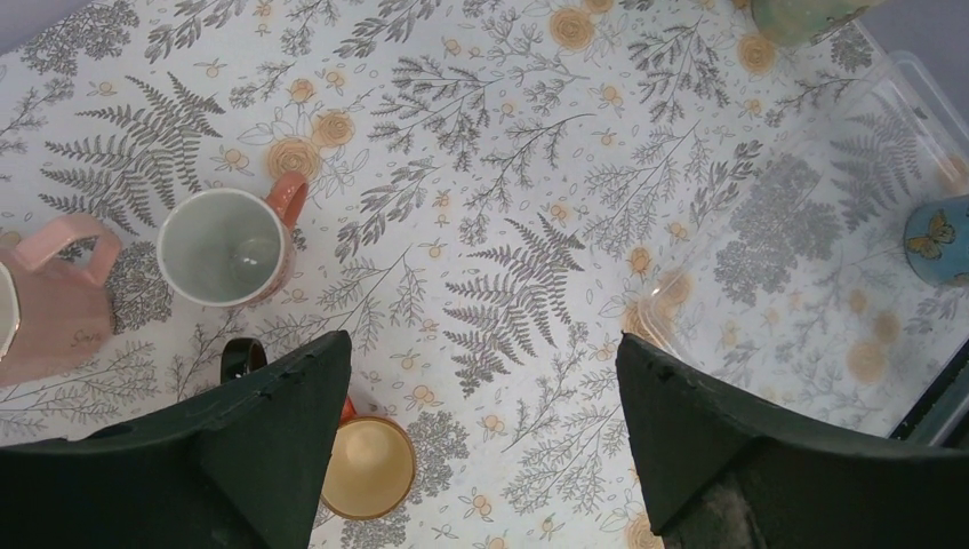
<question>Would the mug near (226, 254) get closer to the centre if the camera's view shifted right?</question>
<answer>no</answer>
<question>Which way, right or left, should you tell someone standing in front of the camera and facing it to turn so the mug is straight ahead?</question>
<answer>right</answer>
